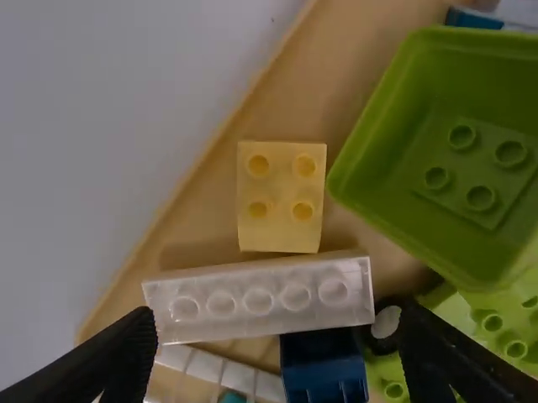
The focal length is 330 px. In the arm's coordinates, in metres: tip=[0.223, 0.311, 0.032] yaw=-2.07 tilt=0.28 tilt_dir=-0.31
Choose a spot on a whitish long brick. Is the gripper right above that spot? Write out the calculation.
Whitish long brick: at (259, 300)
Where the gripper would land: (283, 268)
Gap right in the picture: about -0.010 m
Gap up in the picture: about -0.015 m
Picture right, in the arm's axes = (cos(yaw), sin(yaw)) = (cos(-2.07), sin(-2.07)) = (-0.479, -0.878)
Picture up, in the arm's axes = (-sin(yaw), cos(yaw)) = (0.878, -0.479)
Move = gap right * picture right + gap up * picture up = -0.010 * (-0.479, -0.878) + (-0.015) * (0.878, -0.479) = (-0.008, 0.016) m
New position = tip + move = (0.223, 0.311) + (-0.008, 0.016) = (0.215, 0.327) m
Length of the move = sqrt((-0.008)^2 + 0.016^2) = 0.018 m
Lined up (within 0.02 m)? 0.018 < 0.02, so yes
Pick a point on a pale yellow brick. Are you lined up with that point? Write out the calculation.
Pale yellow brick: at (282, 197)
Where the gripper would land: (283, 268)
Gap right in the picture: about 0.000 m
Gap up in the picture: about 0.031 m
Picture right, in the arm's axes = (cos(yaw), sin(yaw)) = (cos(-2.07), sin(-2.07)) = (-0.479, -0.878)
Picture up, in the arm's axes = (-sin(yaw), cos(yaw)) = (0.878, -0.479)
Move = gap right * picture right + gap up * picture up = 0.000 * (-0.479, -0.878) + 0.031 * (0.878, -0.479) = (0.027, -0.015) m
New position = tip + move = (0.223, 0.311) + (0.027, -0.015) = (0.250, 0.296) m
Length of the move = sqrt(0.027^2 + (-0.015)^2) = 0.031 m
Lined up (within 0.02 m)? 0.031 >= 0.02, so no
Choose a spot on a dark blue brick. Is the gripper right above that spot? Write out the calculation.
Dark blue brick: at (324, 369)
Where the gripper would land: (283, 268)
Gap right in the picture: about 0.017 m
Gap up in the picture: about -0.036 m
Picture right, in the arm's axes = (cos(yaw), sin(yaw)) = (cos(-2.07), sin(-2.07)) = (-0.479, -0.878)
Picture up, in the arm's axes = (-sin(yaw), cos(yaw)) = (0.878, -0.479)
Move = gap right * picture right + gap up * picture up = 0.017 * (-0.479, -0.878) + (-0.036) * (0.878, -0.479) = (-0.040, 0.002) m
New position = tip + move = (0.223, 0.311) + (-0.040, 0.002) = (0.183, 0.313) m
Length of the move = sqrt((-0.040)^2 + 0.002^2) = 0.040 m
Lined up (within 0.02 m)? 0.040 >= 0.02, so no
